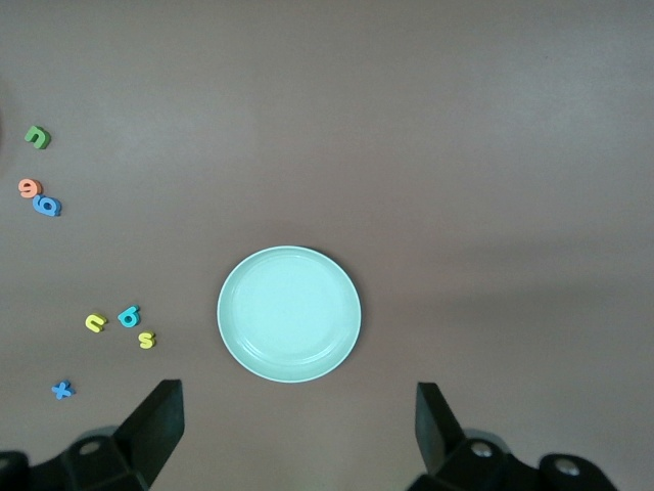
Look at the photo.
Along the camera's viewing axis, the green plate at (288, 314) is 57 cm out.
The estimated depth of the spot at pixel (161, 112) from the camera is 52 cm.
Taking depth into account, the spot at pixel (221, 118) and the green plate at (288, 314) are 28 cm apart.
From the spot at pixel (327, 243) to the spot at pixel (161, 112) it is 28 cm.
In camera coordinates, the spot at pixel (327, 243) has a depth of 55 cm.
